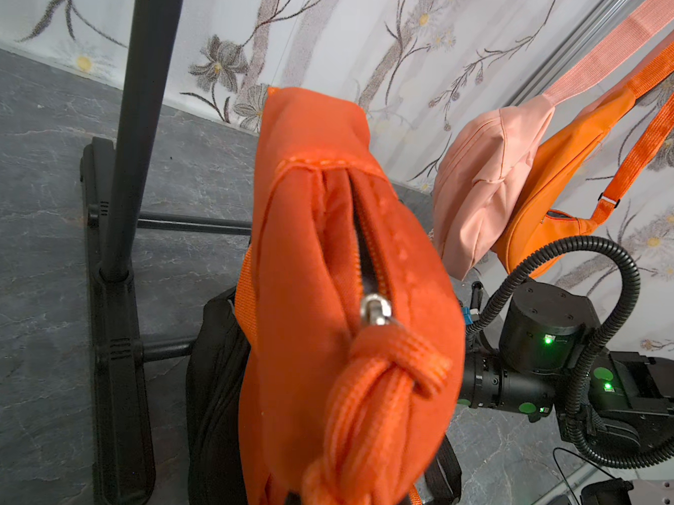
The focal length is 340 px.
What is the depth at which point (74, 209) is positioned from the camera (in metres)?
0.38

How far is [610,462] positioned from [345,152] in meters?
0.35

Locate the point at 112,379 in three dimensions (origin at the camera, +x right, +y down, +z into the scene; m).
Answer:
(-0.181, 0.097, 0.276)

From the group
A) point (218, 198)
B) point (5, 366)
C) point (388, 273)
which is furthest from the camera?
point (218, 198)

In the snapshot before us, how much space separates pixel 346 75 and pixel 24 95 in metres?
0.50

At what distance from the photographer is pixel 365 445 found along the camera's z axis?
0.06 meters

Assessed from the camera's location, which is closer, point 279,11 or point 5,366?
point 5,366

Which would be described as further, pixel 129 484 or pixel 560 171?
pixel 560 171

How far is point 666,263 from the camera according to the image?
0.61 meters

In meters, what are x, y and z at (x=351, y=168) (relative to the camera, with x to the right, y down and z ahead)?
(0.005, -0.023, 0.102)

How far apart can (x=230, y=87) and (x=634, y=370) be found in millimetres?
691

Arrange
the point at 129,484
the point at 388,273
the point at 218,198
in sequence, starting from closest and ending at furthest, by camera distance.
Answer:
the point at 388,273
the point at 129,484
the point at 218,198

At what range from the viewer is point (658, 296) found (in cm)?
61.6

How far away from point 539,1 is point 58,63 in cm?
87.1

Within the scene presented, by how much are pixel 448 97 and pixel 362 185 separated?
0.82m

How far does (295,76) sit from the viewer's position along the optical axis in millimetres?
652

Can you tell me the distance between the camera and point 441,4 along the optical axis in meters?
0.64

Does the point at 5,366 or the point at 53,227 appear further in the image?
the point at 53,227

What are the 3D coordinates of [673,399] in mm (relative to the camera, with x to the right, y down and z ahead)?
(287, 118, 271)

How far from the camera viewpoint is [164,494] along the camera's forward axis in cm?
28.2

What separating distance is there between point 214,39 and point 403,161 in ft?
1.69

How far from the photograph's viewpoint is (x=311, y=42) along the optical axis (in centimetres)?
61.9

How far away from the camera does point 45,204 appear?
36.9cm
